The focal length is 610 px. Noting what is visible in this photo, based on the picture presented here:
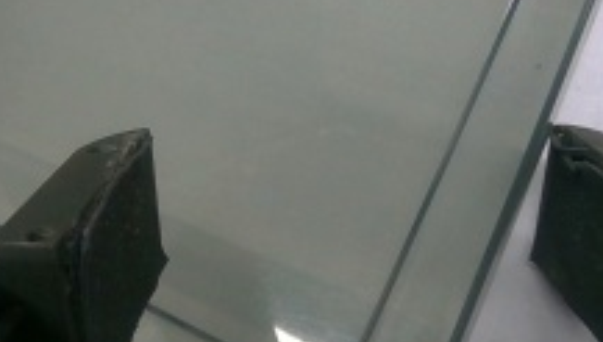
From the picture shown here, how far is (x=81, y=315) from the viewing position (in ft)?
0.228

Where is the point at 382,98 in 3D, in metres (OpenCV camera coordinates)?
(0.016, -0.015, 0.124)

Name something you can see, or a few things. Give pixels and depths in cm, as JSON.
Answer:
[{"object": "lid", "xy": [245, 45], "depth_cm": 13.8}]

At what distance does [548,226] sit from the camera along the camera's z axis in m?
0.090

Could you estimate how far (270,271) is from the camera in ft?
0.394

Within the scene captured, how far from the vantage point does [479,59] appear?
0.119 m

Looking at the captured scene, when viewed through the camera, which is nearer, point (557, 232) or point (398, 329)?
point (557, 232)

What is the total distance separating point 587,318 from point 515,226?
2.8 centimetres

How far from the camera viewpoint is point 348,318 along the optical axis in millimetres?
113

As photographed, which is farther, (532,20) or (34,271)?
(532,20)

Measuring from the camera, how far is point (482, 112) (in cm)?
11.6

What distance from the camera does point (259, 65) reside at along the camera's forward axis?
13.6 centimetres

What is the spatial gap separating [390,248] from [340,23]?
51 mm

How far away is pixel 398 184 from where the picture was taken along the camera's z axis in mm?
117

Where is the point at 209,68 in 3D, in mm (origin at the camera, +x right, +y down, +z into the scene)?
(-21, -24, 140)

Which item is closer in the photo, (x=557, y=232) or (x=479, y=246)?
(x=557, y=232)

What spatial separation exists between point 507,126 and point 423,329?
0.041 m
